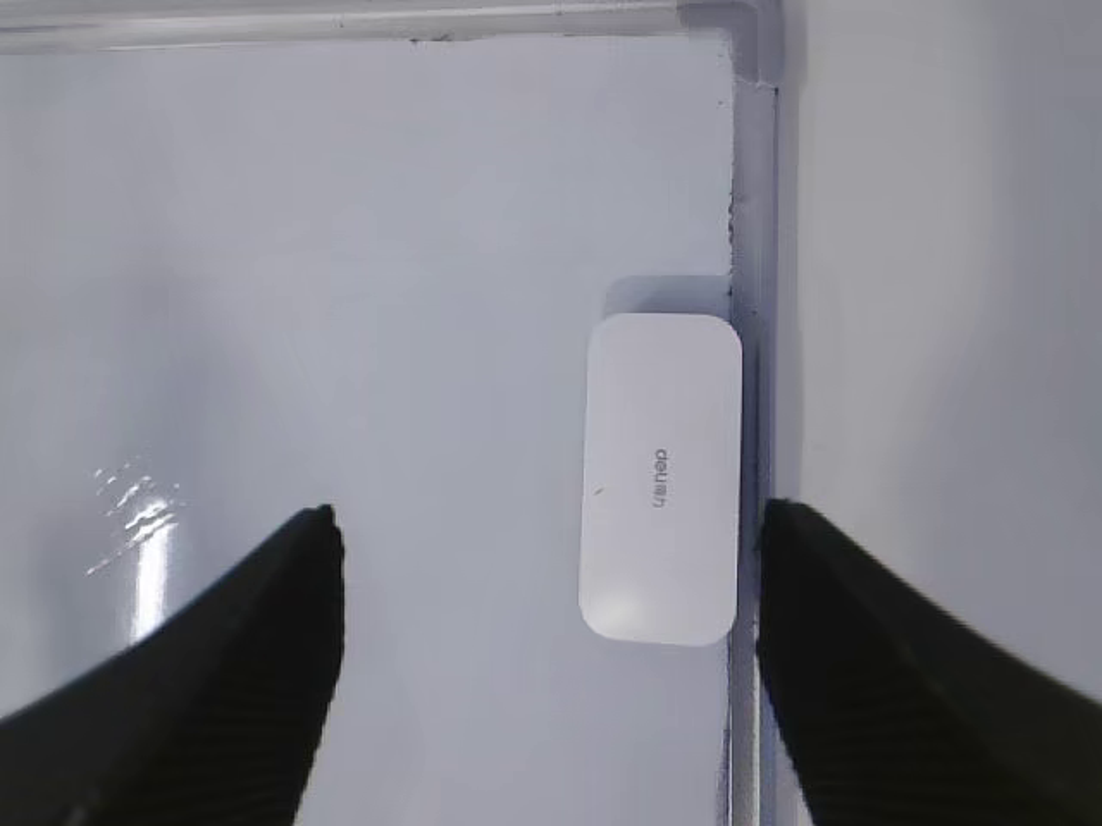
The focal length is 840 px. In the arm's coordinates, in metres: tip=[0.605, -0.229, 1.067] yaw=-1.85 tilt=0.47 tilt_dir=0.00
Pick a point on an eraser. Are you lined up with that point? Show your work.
Eraser: at (663, 480)
Going straight down, the gripper lands at: (608, 456)
Gap right in the picture ≈ 0.021 m
Gap up in the picture ≈ -0.009 m
Picture right, in the arm's axes = (cos(yaw), sin(yaw)) = (cos(-1.85), sin(-1.85)) = (-0.276, -0.961)
Picture up, in the arm's axes = (-sin(yaw), cos(yaw)) = (0.961, -0.276)
Move = gap right * picture right + gap up * picture up = 0.021 * (-0.276, -0.961) + (-0.009) * (0.961, -0.276) = (-0.014, -0.018) m
Target = tip + move = (0.605, -0.229) + (-0.014, -0.018) = (0.591, -0.247) m
Distance to move = sqrt((-0.014)^2 + (-0.018)^2) = 0.023 m
Lined up (within 0.02 m)? 0.023 >= 0.02, so no
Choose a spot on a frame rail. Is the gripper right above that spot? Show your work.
Frame rail: at (753, 258)
Going straight down, the gripper lands at: (608, 456)
Gap right in the picture ≈ 0.061 m
Gap up in the picture ≈ 0.083 m
Picture right, in the arm's axes = (cos(yaw), sin(yaw)) = (cos(-1.85), sin(-1.85)) = (-0.276, -0.961)
Picture up, in the arm's axes = (-sin(yaw), cos(yaw)) = (0.961, -0.276)
Move = gap right * picture right + gap up * picture up = 0.061 * (-0.276, -0.961) + 0.083 * (0.961, -0.276) = (0.063, -0.082) m
Target = tip + move = (0.605, -0.229) + (0.063, -0.082) = (0.668, -0.311) m
Distance to move = sqrt(0.063^2 + (-0.082)^2) = 0.103 m
Lined up (within 0.02 m)? 0.103 >= 0.02, so no
